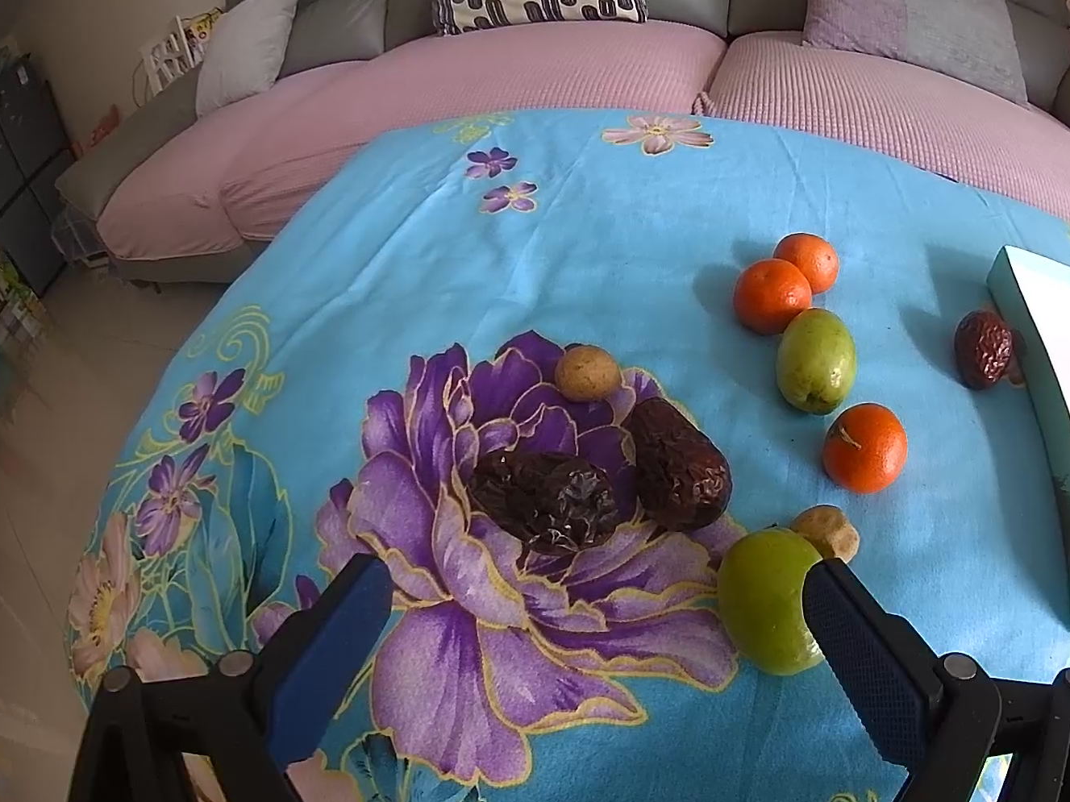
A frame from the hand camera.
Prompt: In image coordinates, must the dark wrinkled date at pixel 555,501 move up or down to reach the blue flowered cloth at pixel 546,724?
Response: down

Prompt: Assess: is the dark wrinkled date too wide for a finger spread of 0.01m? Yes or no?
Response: yes

